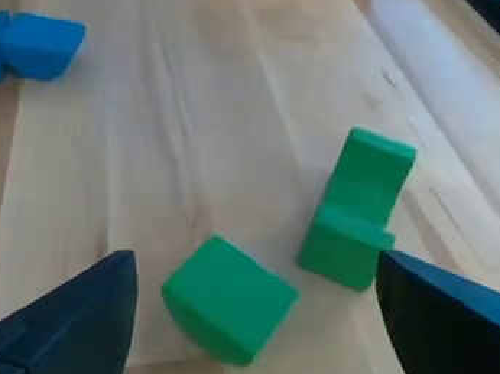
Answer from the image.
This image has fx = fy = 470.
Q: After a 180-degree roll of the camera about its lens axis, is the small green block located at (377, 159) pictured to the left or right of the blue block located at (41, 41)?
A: left
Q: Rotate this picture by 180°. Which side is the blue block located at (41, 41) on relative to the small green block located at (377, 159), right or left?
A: right
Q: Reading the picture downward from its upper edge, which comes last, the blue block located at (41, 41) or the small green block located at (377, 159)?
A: the small green block
